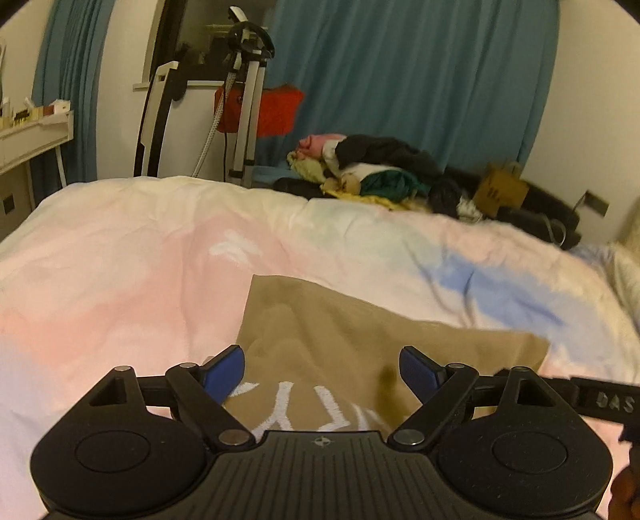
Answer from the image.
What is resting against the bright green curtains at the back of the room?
The curtains are blue, not green, and a pile of clothes is in front of them.
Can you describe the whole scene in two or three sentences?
The view is of a bedroom, with a large bed covered in soft pink, white and blue bedding and a tan item with white markings lying on it. Behind the bed are a heap of clothes, a red item, some upright equipment and long curtains. A white table stands at the left, and a dark gripper fills the bottom of the view.
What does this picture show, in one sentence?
A black gripper with two blue-tipped fingers is held over a bed with pastel bedding and a tan piece of fabric on it.
So how far away from us is pixel (441, 160) in this picture? Measure in cm. A rough figure will do. Number only.
151
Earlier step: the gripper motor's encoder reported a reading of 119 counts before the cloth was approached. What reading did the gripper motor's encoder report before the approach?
119 counts
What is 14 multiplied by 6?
84
Quick one: depth of the red bag at (276, 110)? Measure in cm. A rough figure will do. Number only.
99
